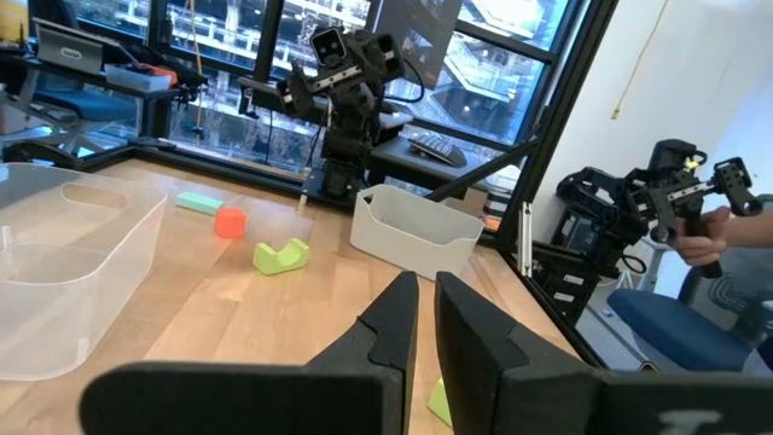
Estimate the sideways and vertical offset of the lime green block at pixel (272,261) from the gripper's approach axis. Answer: left by 6.1 in / down by 6.0 in
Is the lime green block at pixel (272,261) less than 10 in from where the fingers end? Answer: no
